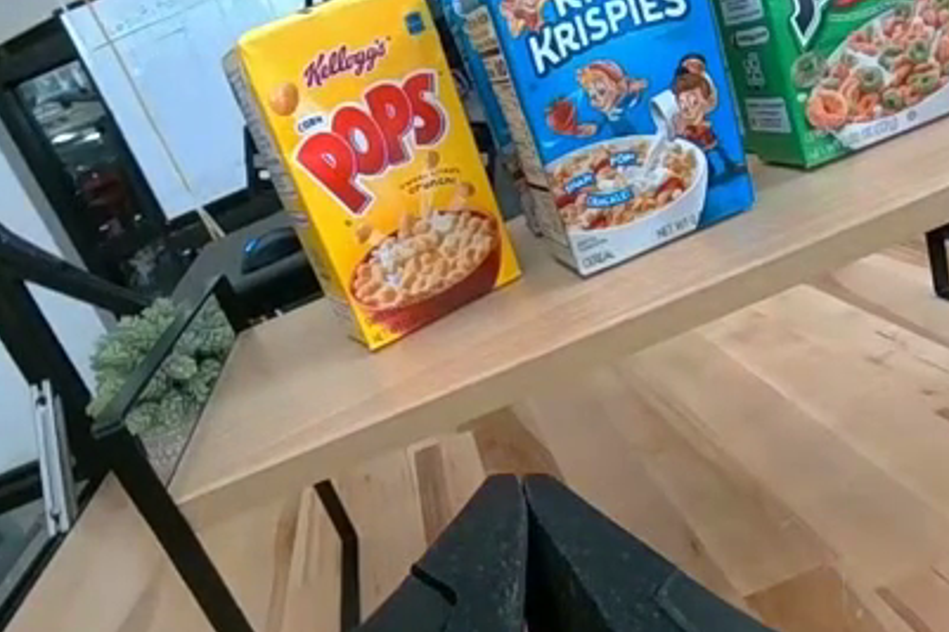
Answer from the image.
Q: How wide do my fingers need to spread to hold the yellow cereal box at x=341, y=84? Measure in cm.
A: 7.6
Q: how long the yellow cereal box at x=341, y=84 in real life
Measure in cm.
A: 12.0
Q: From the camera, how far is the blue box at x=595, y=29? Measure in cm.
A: 25.9
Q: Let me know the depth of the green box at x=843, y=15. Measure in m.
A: 0.281
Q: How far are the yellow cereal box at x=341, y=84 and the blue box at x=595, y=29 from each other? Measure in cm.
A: 9.1
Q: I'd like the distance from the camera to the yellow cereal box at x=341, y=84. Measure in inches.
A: 10.9
